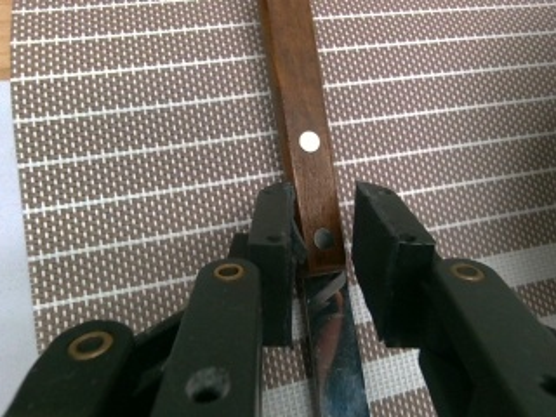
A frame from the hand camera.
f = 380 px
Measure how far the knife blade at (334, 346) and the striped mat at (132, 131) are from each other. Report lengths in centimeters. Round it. Close to 8 centimeters.
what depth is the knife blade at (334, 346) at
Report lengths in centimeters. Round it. 9 centimeters.
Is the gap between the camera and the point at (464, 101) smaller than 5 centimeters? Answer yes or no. no
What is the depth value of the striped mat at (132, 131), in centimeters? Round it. That's 11 centimeters.
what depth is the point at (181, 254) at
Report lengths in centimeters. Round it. 11 centimeters, roughly.
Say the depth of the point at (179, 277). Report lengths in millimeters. The depth is 106 millimeters.
